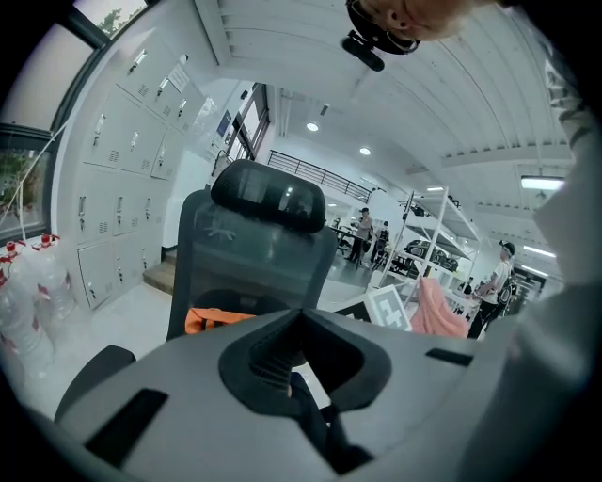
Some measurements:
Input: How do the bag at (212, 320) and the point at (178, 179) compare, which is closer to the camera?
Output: bag at (212, 320)
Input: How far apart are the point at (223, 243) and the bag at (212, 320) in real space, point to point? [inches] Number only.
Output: 8.3
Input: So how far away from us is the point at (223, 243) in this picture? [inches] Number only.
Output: 15.2
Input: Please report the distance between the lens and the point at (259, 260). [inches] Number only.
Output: 16.6
